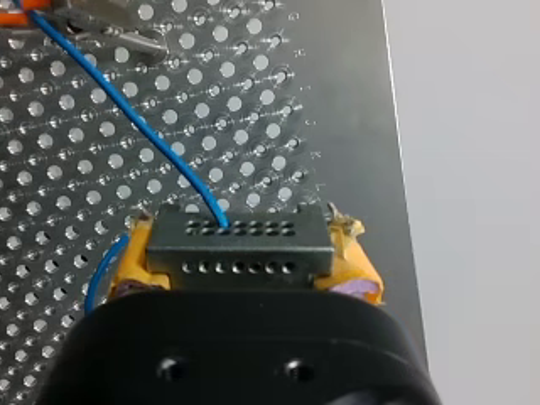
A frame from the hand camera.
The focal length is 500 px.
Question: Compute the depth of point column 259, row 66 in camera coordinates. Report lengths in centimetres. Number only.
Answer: 30.0

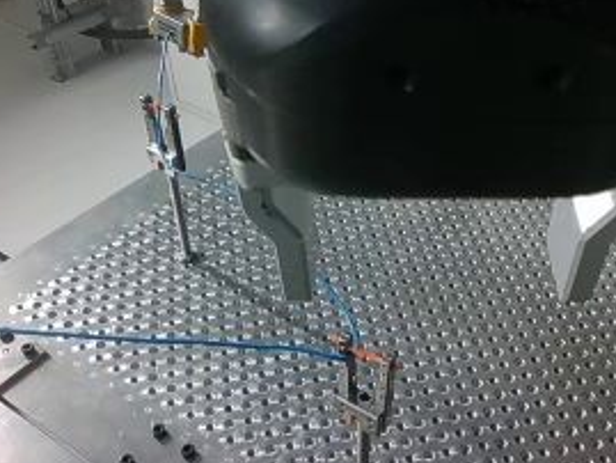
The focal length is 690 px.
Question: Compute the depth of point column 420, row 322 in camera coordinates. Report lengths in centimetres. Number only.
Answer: 61.4

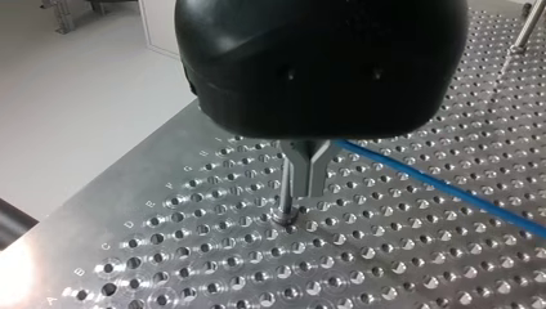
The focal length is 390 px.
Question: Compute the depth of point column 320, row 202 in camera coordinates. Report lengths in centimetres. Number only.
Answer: 28.2

